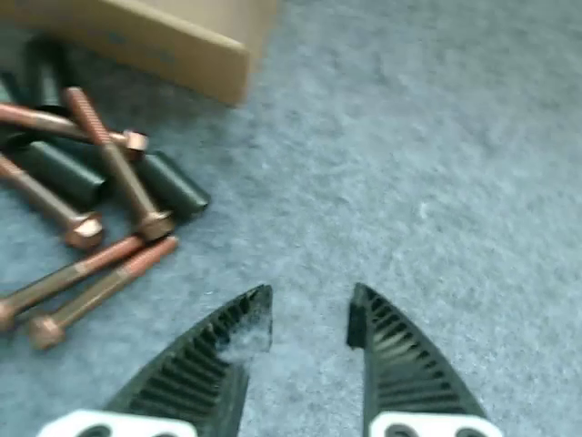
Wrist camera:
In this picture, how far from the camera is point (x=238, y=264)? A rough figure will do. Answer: 209 millimeters
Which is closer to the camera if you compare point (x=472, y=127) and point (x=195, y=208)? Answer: point (x=195, y=208)
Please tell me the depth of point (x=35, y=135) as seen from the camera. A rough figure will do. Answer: 192 millimeters
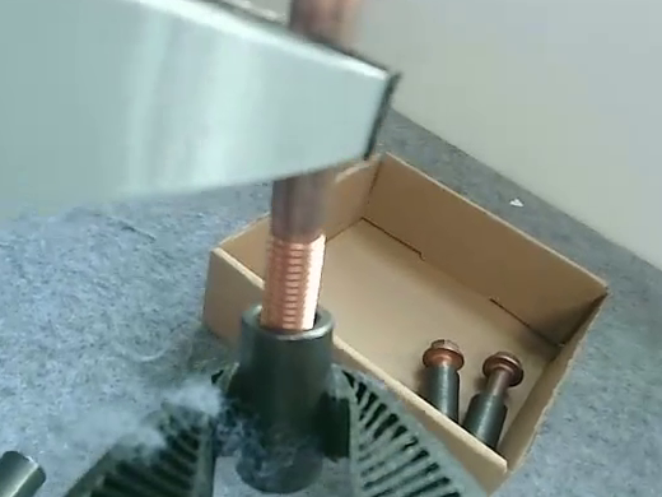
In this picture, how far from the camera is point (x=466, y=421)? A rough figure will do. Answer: 271 millimeters
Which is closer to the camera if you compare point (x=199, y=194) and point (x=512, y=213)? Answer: point (x=199, y=194)
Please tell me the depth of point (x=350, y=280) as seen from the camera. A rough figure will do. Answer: 342 millimeters
